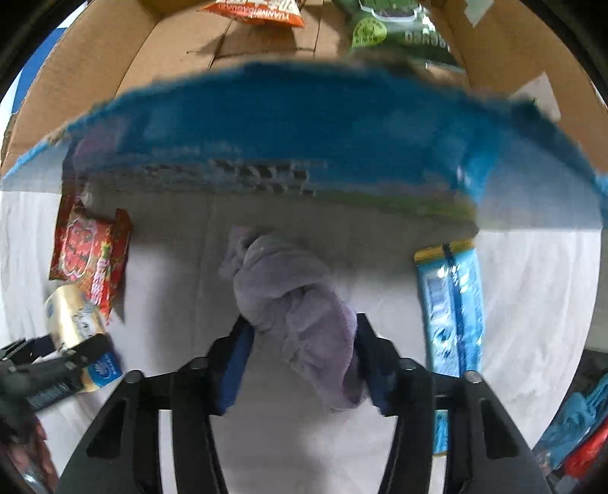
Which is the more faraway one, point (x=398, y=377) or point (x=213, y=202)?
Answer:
It's point (x=213, y=202).
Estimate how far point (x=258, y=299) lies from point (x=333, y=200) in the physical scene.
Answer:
About 58 mm.
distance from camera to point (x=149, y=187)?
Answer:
Somewhere near 112 mm.
